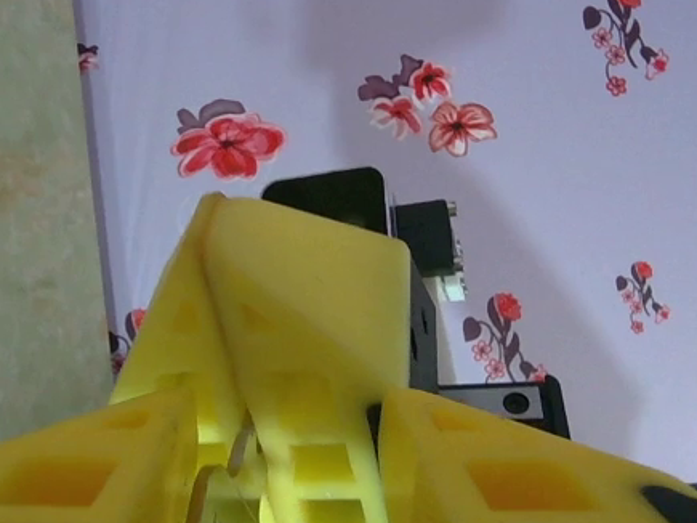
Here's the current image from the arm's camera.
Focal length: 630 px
how far is the key at [223, 514] off the gripper line vertically in the hand cam
I need it in metres. Format: JSON Count up as positive.

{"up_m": -0.018}

